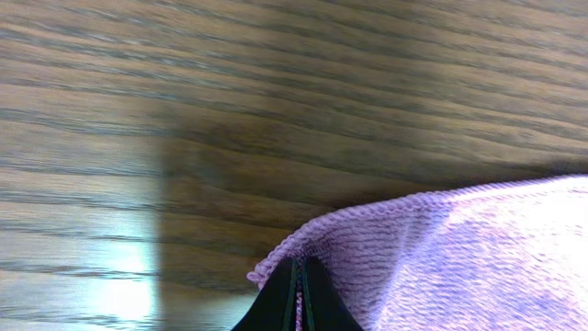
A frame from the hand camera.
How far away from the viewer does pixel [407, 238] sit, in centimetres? Somewhere near 10.3 centimetres.
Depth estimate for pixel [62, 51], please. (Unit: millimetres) 81 millimetres or so.
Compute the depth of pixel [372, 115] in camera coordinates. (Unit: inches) It's roughly 3.9 inches from the lens.
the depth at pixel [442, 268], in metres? 0.105 metres.
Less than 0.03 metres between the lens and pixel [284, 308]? Nope.
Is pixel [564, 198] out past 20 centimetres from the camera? Nope.
